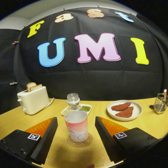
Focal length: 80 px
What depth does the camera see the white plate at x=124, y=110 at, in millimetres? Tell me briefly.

From where the picture was taken, the white plate at x=124, y=110 is about 336 millimetres away.

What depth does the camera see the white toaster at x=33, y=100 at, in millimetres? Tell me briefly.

From where the picture was taken, the white toaster at x=33, y=100 is about 377 millimetres away.

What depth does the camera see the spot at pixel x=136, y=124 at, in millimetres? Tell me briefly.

From where the picture was taken, the spot at pixel x=136, y=124 is about 213 millimetres away.

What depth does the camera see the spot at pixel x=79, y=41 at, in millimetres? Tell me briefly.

From where the picture was taken, the spot at pixel x=79, y=41 is about 527 millimetres away.

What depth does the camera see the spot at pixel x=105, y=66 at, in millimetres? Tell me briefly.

From where the picture was taken, the spot at pixel x=105, y=66 is about 527 millimetres away.

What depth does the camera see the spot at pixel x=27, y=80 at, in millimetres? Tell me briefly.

From where the picture was taken, the spot at pixel x=27, y=80 is about 737 millimetres away.

